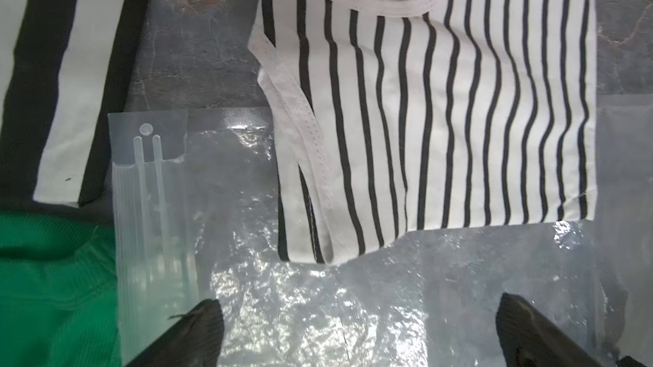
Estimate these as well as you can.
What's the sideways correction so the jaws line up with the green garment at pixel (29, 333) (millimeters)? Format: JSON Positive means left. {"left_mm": 166}
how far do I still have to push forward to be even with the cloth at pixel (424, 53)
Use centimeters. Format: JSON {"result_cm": 15.2}
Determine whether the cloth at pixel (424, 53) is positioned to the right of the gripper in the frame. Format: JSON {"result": true}
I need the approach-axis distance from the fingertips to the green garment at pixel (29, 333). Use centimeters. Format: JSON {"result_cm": 3.2}
